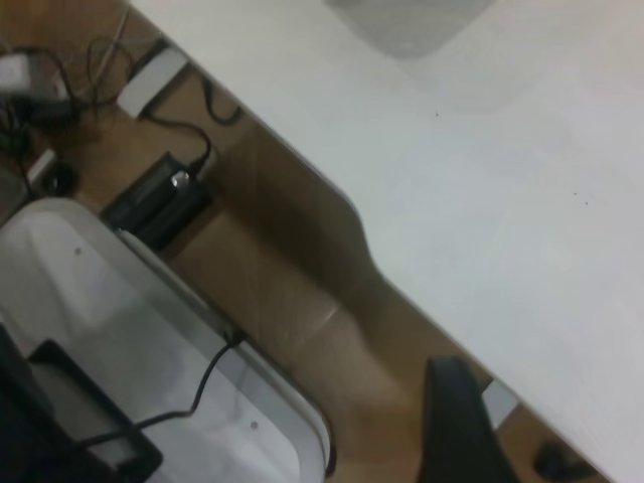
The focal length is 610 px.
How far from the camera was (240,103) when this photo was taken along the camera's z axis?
0.437 meters

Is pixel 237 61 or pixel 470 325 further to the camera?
pixel 237 61

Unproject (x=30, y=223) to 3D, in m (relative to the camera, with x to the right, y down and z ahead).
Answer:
(-0.345, -0.027, 0.745)

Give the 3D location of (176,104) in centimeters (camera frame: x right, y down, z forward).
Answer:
(-31.1, -31.6, 136.4)

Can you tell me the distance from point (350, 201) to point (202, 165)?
0.964m

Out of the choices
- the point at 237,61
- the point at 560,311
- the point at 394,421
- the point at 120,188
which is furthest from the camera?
the point at 120,188

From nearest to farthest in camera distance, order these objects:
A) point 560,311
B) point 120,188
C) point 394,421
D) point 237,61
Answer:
point 560,311 < point 237,61 < point 394,421 < point 120,188

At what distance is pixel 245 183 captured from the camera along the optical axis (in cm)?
132.2

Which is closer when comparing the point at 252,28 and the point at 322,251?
the point at 252,28

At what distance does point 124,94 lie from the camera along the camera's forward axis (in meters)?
1.359

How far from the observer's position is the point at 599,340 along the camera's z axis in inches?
15.43

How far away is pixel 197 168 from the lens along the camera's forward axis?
4.348 ft

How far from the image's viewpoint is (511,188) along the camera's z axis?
41.1cm

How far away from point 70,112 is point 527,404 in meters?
1.243

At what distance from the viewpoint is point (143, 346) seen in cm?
71.0

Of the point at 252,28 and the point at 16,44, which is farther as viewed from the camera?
the point at 16,44

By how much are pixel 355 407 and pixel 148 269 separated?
0.631 m

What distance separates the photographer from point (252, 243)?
4.264ft

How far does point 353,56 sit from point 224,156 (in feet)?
3.059

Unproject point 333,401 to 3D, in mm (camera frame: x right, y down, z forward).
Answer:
(34, 313, 1233)

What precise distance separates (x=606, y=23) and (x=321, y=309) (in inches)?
35.60

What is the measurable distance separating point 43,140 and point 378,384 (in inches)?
35.67

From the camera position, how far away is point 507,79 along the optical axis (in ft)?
1.387
